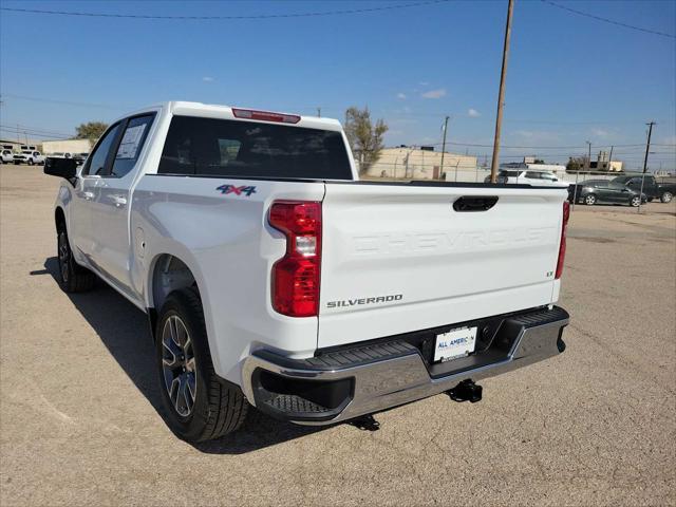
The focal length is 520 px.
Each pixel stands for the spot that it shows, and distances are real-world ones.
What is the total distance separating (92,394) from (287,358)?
215 cm

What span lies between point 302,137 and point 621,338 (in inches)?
150

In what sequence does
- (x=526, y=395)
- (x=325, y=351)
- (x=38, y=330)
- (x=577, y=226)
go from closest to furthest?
(x=325, y=351) → (x=526, y=395) → (x=38, y=330) → (x=577, y=226)

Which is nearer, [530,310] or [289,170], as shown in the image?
[530,310]

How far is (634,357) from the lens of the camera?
187 inches

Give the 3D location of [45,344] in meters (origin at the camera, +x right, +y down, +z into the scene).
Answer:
(-2.59, 0.81, 4.59)

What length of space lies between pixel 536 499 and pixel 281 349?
158 cm

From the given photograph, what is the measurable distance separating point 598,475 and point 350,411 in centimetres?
160

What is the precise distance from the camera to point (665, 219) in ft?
72.2

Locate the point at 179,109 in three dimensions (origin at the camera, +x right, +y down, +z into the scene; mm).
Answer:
(-1199, -1088, 3904)

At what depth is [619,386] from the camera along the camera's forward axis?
4.12 meters

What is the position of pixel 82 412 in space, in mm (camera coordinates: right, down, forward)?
(-1675, 1044, 3398)

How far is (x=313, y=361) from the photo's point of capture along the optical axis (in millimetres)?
2256

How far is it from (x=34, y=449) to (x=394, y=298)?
2.25 m

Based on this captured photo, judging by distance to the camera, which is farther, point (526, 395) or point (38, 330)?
point (38, 330)

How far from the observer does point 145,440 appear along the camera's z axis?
122 inches

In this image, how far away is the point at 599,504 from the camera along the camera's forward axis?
8.66 feet

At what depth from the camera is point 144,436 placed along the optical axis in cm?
314

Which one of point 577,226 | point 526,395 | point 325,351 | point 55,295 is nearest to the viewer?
point 325,351

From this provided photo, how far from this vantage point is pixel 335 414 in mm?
2268

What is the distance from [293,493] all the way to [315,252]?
4.28ft

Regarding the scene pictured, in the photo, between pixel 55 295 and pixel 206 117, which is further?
pixel 55 295

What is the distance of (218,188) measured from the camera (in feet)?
8.68
